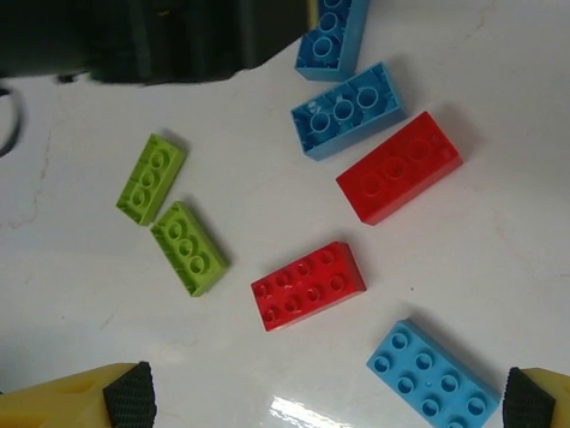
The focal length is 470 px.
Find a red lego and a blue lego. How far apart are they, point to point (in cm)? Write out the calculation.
Red lego: at (321, 279), depth ≈ 27.5 cm
Blue lego: at (443, 391), depth ≈ 23.6 cm
Offset across the image ≈ 8.0 cm
Depth offset = 27.5 − 23.6 = 3.9 cm
Straight-line distance = √(offset across the image² + depth offset²) = √(8.0² + 3.9²) = 8.9 cm
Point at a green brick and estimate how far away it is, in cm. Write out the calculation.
Pixel: (161, 160)
Edges: (132, 218), (169, 143)
Size in the image = √((169 − 132)² + (218 − 143)²) = 84 px
Real size ≈ 6.4 cm
Distance from the camera = focal length × real size ÷ size in the image = 470 × 6.4 ÷ 84 = 35.8 cm
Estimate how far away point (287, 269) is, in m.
0.285
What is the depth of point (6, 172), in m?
0.445
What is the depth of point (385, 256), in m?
0.279
